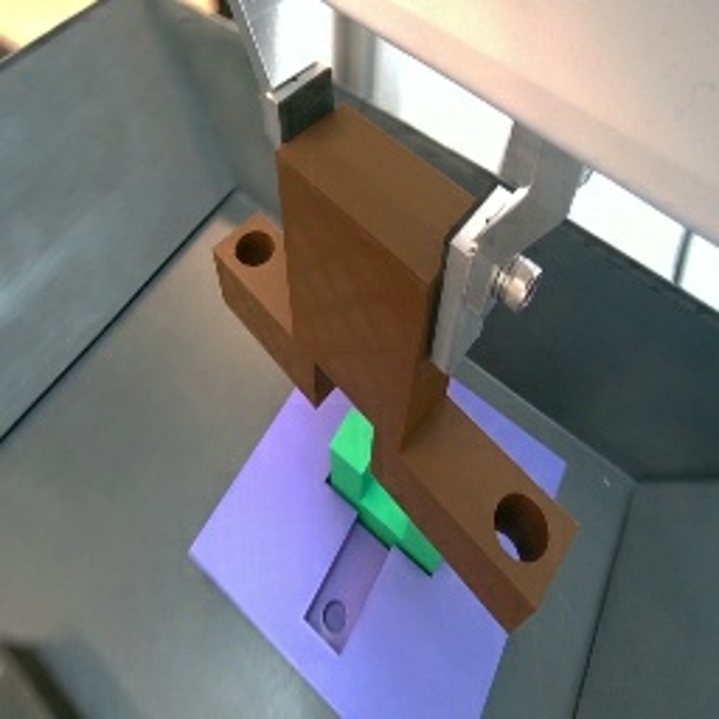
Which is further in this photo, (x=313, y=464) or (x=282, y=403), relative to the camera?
(x=282, y=403)

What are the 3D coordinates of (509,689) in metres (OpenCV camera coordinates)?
(0.131, 0.206, 0.360)

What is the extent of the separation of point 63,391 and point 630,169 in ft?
1.72

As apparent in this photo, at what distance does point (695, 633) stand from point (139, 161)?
24.94 inches

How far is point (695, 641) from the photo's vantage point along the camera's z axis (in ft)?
1.06

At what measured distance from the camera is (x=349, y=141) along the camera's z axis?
0.440 feet

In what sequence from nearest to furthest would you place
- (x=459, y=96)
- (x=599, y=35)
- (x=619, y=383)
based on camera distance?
1. (x=599, y=35)
2. (x=619, y=383)
3. (x=459, y=96)

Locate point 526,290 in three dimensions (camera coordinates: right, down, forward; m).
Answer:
(0.042, -0.012, 0.105)

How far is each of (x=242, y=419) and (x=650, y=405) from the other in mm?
386

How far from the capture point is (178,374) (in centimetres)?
46.9

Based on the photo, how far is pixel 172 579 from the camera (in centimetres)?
38.7

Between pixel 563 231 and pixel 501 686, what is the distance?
0.29 meters

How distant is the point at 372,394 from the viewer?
0.511 feet

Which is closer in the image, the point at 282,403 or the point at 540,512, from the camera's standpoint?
the point at 540,512

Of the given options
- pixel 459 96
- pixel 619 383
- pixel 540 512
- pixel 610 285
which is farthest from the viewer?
pixel 459 96

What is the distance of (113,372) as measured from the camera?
1.537ft

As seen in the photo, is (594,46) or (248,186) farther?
(248,186)

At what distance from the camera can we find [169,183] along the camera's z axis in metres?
0.53

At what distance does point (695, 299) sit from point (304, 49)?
1.166 feet

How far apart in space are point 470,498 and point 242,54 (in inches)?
18.00

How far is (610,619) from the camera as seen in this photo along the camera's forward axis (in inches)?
14.61

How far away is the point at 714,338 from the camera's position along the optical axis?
340 millimetres

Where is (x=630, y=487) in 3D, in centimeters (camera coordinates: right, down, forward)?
(27.8, 9.6, 43.3)
